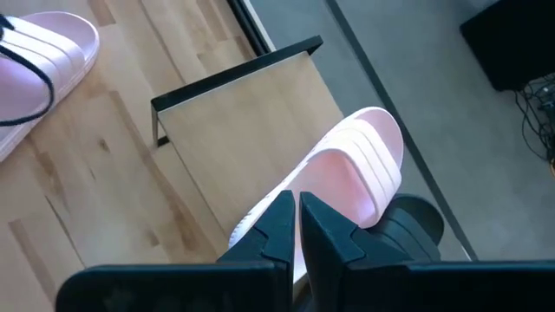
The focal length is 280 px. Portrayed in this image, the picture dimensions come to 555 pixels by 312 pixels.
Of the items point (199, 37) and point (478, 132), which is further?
point (478, 132)

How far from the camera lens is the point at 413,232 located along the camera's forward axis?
28.0 cm

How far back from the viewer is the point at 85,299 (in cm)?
3.5

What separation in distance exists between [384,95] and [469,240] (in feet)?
3.459

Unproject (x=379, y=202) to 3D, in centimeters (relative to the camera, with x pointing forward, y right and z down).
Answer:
(26.7, 9.7, 4.4)

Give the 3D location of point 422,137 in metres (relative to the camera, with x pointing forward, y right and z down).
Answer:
(1.779, 0.923, -0.121)

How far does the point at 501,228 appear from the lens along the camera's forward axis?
6.199 ft

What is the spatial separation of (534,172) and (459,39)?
1.182 meters

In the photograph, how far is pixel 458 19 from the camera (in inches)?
85.20

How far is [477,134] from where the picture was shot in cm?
198.8

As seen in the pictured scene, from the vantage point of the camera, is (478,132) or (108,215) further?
(478,132)

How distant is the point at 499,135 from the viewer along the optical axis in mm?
2078

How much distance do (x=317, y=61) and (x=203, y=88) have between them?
1428 mm

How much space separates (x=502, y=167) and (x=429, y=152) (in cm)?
71.7

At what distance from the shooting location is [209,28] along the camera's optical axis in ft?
1.542

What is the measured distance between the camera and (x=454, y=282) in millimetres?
35
